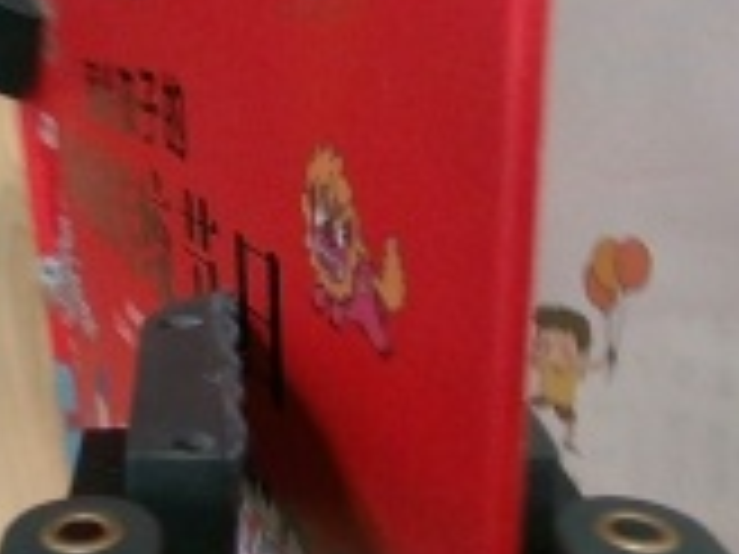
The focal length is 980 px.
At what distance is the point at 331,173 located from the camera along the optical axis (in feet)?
0.260

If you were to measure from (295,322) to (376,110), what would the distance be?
25 millimetres

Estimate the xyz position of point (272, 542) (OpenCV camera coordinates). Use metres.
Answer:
(-0.011, 0.030, 0.110)

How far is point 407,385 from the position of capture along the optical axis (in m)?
0.073

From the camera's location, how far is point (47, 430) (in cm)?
35.2

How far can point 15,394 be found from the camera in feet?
1.200

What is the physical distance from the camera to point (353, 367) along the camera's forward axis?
3.17 inches

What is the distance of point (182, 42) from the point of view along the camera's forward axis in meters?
0.110

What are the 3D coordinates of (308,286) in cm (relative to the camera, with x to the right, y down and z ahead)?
(-0.6, 0.1, 8.6)

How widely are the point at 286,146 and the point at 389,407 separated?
2.5 centimetres

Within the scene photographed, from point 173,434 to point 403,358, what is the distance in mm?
19

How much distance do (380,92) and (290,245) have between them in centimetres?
2.2

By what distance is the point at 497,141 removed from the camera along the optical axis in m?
0.065

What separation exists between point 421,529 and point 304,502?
2.3 cm

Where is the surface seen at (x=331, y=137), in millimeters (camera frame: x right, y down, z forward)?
(-3, -11, 78)

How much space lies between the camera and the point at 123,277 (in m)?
0.174

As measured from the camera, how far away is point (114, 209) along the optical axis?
0.172m

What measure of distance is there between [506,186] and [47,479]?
0.311 metres
